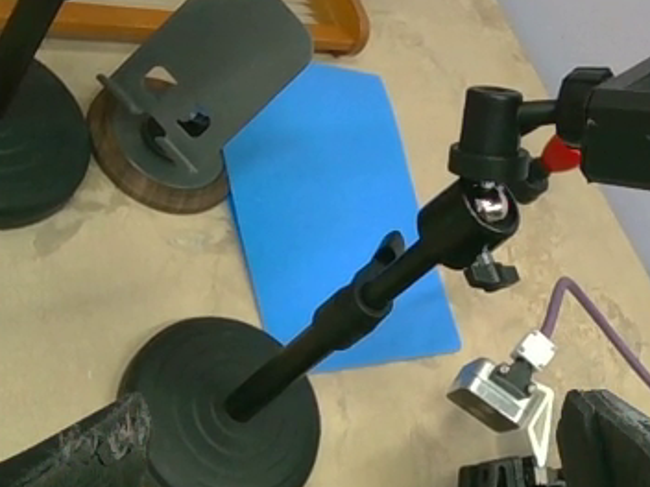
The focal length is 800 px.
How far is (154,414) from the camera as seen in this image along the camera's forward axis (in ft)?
1.287

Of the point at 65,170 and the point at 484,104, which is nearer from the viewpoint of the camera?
the point at 484,104

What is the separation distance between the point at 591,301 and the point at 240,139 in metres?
0.353

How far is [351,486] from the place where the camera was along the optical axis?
0.454m

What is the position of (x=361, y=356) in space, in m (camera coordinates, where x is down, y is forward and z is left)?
(0.072, 0.503, -0.024)

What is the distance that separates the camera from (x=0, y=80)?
0.389 meters

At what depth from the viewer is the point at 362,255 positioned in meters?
0.538

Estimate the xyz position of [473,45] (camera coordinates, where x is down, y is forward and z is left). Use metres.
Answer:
(-0.195, 0.779, -0.148)

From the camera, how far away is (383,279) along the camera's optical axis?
309mm

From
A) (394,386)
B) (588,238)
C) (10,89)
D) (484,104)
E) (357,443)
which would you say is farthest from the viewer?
(588,238)

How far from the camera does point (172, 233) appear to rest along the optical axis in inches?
18.45

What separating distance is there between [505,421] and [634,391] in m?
0.283

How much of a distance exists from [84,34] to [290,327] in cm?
21.3

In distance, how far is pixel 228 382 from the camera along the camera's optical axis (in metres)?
0.423

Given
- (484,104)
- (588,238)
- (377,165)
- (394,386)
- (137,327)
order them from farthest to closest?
(588,238) → (377,165) → (394,386) → (137,327) → (484,104)

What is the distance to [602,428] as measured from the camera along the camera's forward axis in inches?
5.29

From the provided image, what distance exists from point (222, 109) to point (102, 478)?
327 millimetres

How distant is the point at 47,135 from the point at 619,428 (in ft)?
1.222

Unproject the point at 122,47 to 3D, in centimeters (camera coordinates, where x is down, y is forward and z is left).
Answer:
(-12.1, 51.4, 12.4)

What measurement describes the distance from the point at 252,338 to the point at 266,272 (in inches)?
2.15

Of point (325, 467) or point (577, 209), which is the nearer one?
point (325, 467)

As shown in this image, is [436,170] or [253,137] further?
[436,170]

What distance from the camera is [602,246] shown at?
0.747 m
